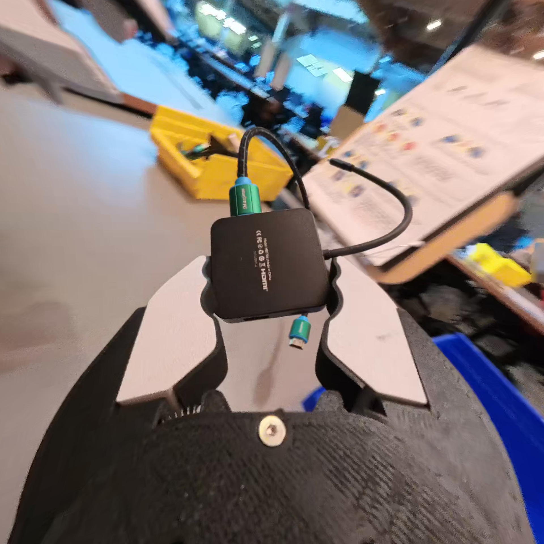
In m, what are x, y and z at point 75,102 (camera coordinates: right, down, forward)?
(-0.465, -0.400, 0.540)

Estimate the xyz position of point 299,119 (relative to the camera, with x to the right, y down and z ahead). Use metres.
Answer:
(0.528, -2.906, 4.363)

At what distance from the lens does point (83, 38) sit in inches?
33.47

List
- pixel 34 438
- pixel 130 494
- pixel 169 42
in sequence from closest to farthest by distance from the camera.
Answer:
pixel 130 494, pixel 169 42, pixel 34 438

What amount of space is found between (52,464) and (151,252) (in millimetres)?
313

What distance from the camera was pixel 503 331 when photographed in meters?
1.644

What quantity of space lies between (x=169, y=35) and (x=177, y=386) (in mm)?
187

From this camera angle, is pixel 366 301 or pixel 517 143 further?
pixel 517 143

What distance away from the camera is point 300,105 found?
488.6 centimetres

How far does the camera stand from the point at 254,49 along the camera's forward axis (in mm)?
4905

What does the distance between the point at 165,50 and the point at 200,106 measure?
4984 mm

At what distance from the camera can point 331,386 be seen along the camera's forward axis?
2.91 inches

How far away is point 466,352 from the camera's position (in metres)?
0.355

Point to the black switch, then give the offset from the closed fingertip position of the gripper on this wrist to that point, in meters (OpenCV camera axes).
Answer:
(269, 262), offset (-0.001, 0.003, -0.023)

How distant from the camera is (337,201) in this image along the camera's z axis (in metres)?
0.480

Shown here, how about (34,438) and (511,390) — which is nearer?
(34,438)

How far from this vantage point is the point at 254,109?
10.527ft

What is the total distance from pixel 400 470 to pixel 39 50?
204 millimetres

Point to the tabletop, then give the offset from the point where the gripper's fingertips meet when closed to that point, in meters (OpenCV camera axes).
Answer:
(73,206), offset (-0.278, -0.085, 0.176)
